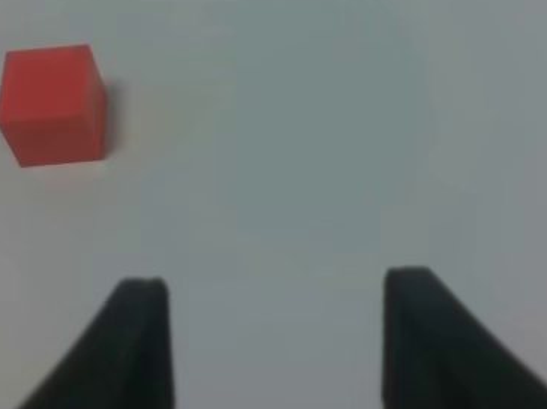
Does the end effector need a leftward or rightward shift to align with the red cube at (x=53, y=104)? left
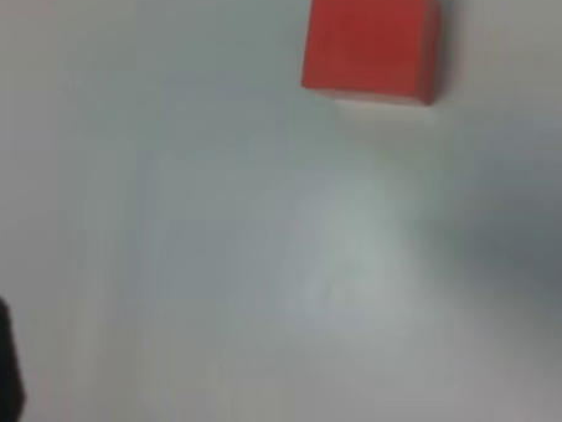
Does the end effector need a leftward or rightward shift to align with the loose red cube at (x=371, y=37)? right
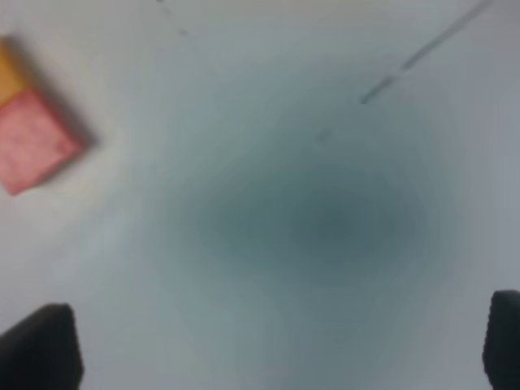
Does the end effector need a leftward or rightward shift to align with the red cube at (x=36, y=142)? left
